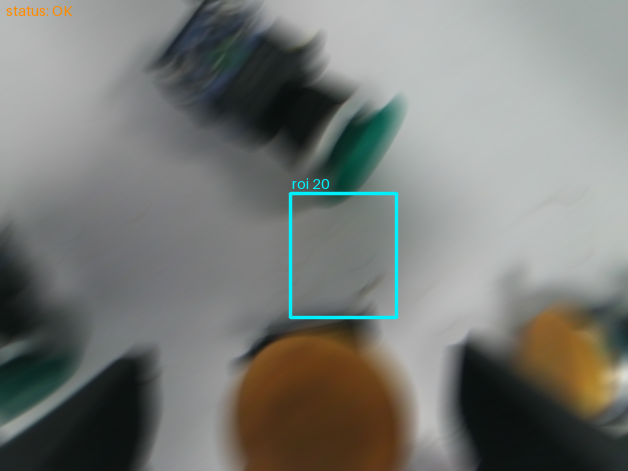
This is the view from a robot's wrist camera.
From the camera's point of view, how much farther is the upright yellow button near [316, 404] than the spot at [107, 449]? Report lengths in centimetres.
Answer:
~2.0 centimeters
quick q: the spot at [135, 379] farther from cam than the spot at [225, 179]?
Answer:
no
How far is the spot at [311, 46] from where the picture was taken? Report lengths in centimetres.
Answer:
~16.2 centimeters
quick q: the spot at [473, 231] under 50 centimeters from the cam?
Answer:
yes
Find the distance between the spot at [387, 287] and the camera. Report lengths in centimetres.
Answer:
~18.4 centimeters
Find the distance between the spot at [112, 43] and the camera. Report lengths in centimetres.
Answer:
~19.3 centimeters
